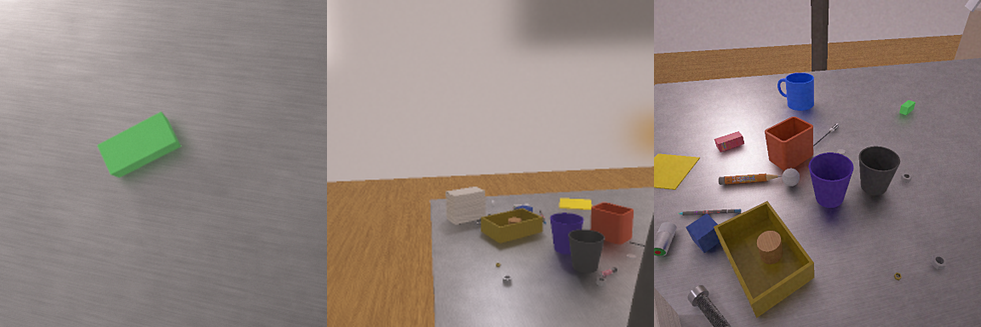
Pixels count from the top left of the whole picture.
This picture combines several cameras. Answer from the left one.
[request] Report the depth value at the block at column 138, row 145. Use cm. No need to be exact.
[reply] around 41 centimetres
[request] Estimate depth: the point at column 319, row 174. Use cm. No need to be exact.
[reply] around 41 centimetres
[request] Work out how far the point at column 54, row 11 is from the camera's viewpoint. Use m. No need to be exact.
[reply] around 0.46 metres
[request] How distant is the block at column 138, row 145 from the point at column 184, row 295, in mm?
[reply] around 111 millimetres
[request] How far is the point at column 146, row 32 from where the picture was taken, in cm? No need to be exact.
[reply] around 45 centimetres
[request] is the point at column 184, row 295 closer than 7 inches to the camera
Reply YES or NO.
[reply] NO
